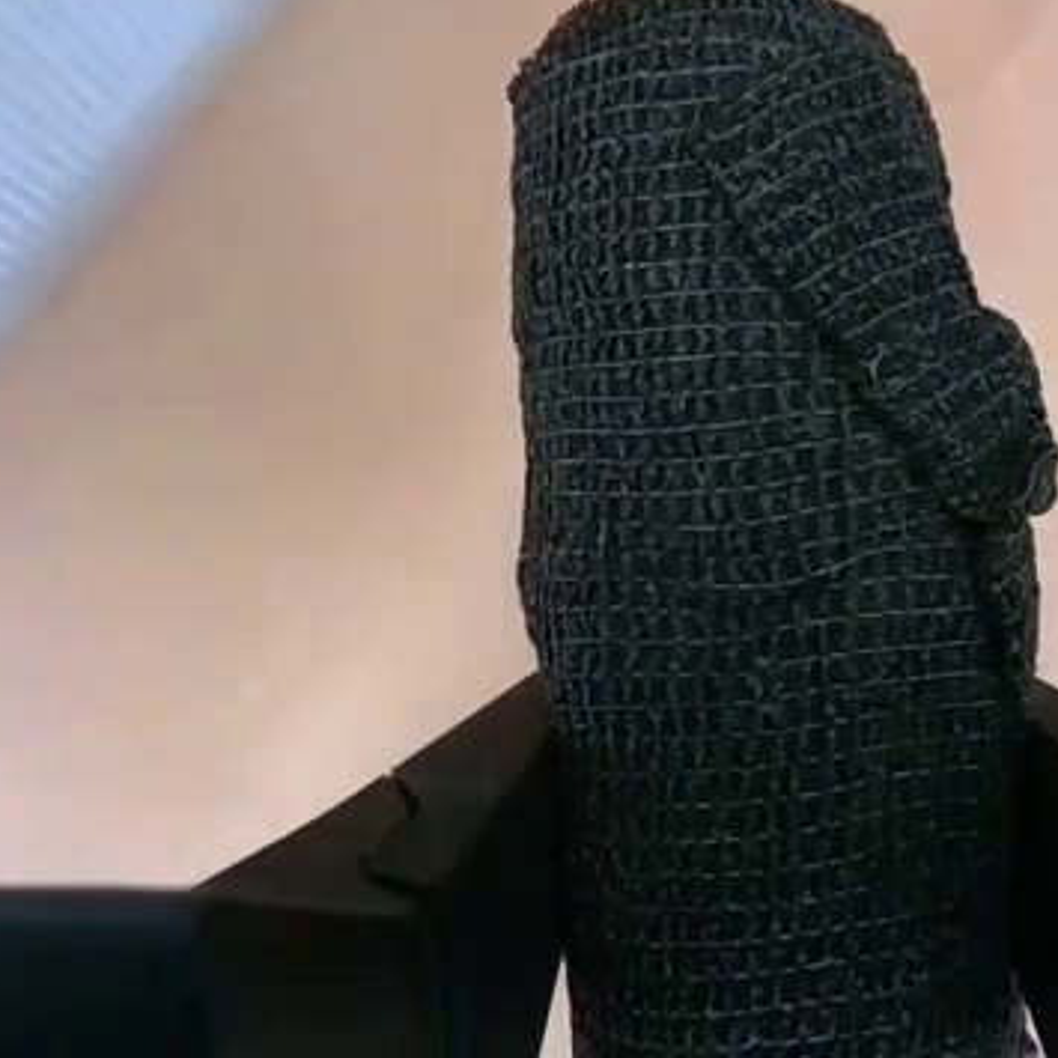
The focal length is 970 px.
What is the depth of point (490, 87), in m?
0.165
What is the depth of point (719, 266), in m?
0.086
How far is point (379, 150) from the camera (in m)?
0.163
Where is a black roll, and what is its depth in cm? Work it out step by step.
Position in the image: (779, 523)
Edge pixels: (523, 527), (1036, 517)
Span in pixels = √((1036 - 523)² + (527 - 517)²) = 513 px
Actual span ≈ 4.8 cm
Depth = focal length × actual span / span in pixels = 970 × 4.8 / 513 = 9.1 cm
